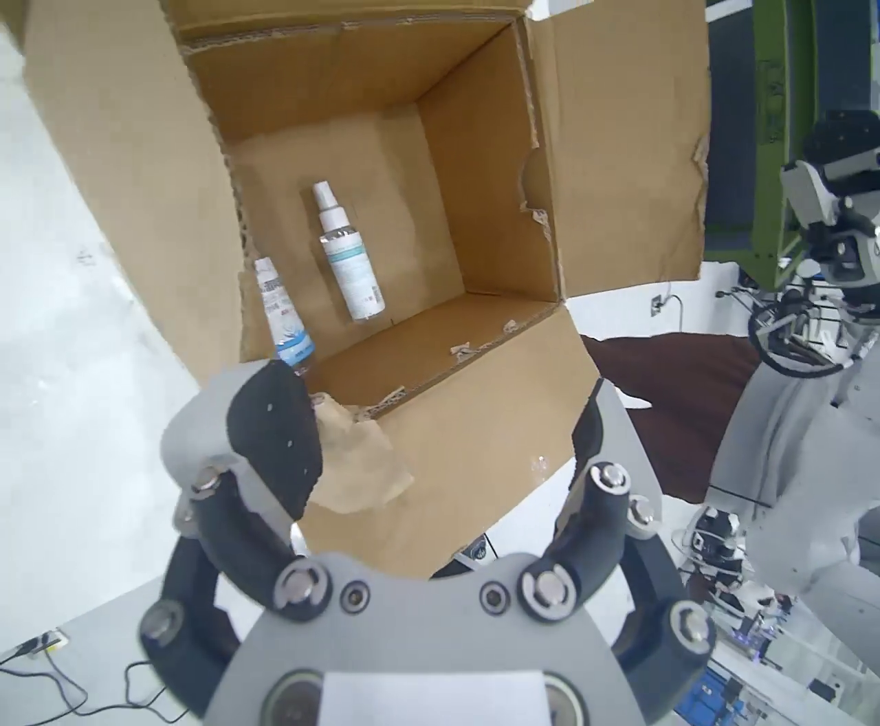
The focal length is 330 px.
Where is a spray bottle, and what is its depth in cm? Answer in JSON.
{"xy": [340, 240], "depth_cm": 31.1}
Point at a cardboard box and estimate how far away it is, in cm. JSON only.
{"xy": [509, 165], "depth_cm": 29.6}
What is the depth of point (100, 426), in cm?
27.8
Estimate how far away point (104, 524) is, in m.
0.295
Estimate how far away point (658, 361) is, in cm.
77.0
